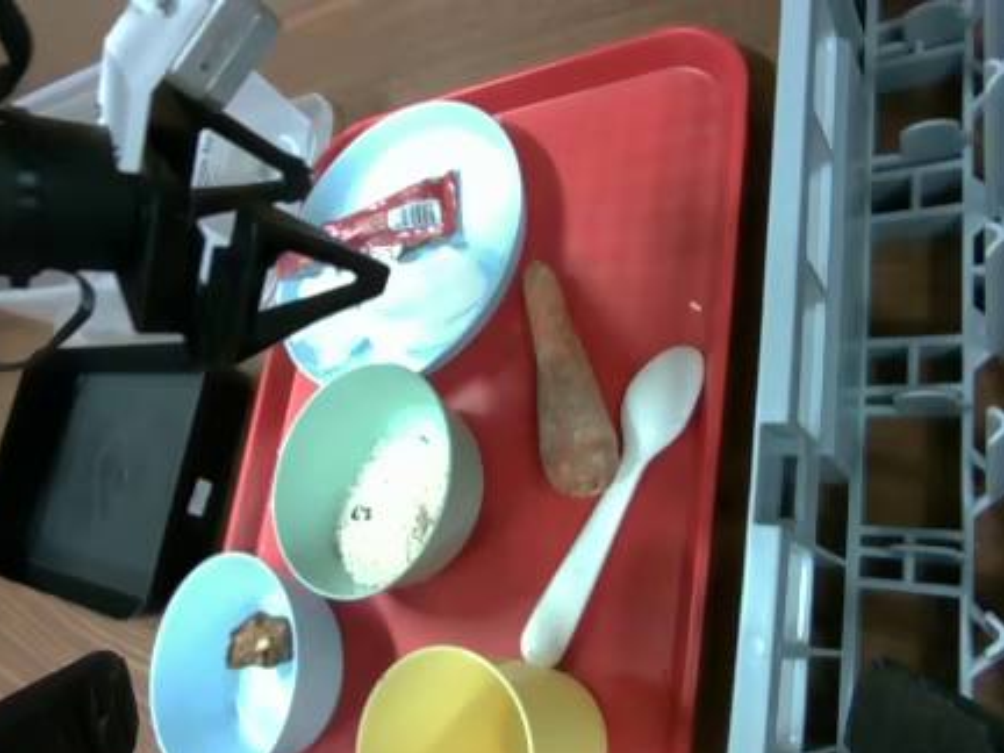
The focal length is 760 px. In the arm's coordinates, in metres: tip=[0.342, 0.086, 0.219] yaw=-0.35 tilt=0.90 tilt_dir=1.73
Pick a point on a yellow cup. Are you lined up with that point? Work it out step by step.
Yellow cup: at (463, 744)
Spot straight below the gripper: (752, 683)
Gap right in the image ≈ -0.135 m
Gap up in the image ≈ -0.026 m
Image right, in the arm's axes = (cos(yaw), sin(yaw)) = (cos(-0.35), sin(-0.35)) = (0.939, -0.343)
Image up, in the arm's axes = (-sin(yaw), cos(yaw)) = (0.343, 0.939)
Move = gap right · image right + gap up · image up = -0.135 · (0.939, -0.343) + (-0.026) · (0.343, 0.939) = (-0.136, 0.022) m
Target = tip + move = (0.342, 0.086) + (-0.136, 0.022) = (0.206, 0.108) m
Distance to move = √((-0.136)² + 0.022²) = 0.138 m
Lined up (within 0.02 m)? 0.138 ≥ 0.02, so no
